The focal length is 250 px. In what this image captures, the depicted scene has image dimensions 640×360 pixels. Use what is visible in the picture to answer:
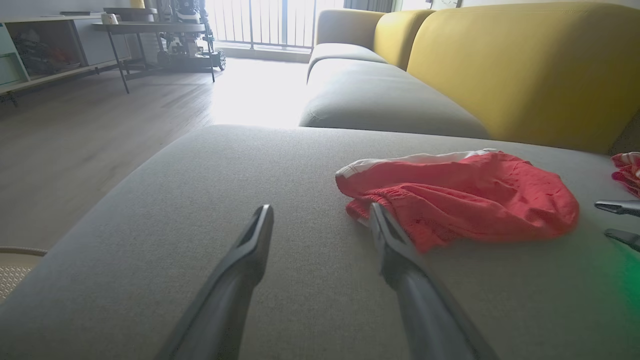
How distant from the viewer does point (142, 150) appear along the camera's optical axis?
1087mm

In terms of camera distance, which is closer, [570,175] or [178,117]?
[570,175]

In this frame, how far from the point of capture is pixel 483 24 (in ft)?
2.65

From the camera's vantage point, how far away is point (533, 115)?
2.066 feet

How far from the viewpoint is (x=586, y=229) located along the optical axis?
28.0 cm

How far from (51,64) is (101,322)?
227.8 centimetres

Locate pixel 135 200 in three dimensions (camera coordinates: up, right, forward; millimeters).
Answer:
(-37, -234, 305)

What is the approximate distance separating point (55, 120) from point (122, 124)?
15.99 inches

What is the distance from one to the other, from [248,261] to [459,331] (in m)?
0.06

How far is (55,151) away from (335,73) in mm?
1299

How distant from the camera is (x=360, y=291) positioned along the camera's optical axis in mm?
213

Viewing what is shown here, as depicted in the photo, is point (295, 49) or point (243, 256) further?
point (295, 49)

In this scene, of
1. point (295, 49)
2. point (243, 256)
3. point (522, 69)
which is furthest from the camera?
point (295, 49)

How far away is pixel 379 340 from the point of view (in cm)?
18.9

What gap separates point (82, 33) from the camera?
1609mm

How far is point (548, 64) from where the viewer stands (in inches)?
22.66

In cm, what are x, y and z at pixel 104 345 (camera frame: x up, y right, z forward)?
(-13.4, -16.4, 17.4)

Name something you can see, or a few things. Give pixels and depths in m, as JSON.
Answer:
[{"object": "garment", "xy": [464, 200], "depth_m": 0.241}, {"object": "yellow backrest", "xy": [525, 70], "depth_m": 0.626}]
